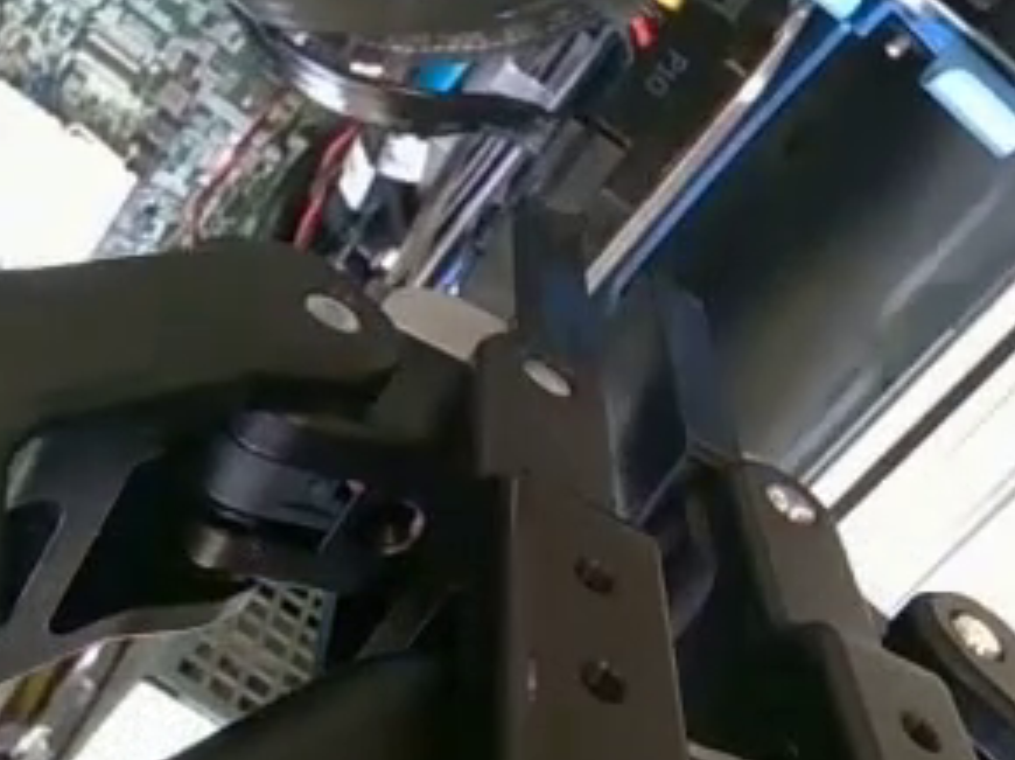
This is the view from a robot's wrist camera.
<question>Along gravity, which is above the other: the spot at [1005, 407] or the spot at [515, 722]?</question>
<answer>spot at [515, 722]</answer>
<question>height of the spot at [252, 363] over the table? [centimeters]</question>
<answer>25.7</answer>
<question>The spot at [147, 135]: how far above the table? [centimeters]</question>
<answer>1.5</answer>
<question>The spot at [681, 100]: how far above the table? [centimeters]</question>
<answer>14.8</answer>
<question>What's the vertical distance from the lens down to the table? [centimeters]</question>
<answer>34.9</answer>
